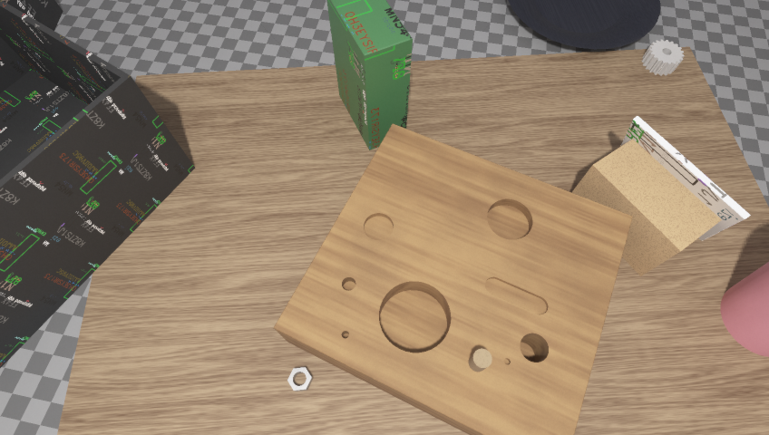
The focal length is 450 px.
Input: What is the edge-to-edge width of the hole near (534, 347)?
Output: 0.8 inches
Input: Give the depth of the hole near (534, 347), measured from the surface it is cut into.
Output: 1.3 inches
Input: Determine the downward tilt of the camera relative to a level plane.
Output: 64 deg
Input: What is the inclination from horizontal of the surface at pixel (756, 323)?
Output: 83 deg
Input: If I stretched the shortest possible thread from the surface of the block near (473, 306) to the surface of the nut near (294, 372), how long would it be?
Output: 0.4 inches
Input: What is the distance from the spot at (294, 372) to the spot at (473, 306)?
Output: 5.7 inches
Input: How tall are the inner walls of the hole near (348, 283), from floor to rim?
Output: 0.4 inches
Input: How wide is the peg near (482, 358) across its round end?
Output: 0.5 inches
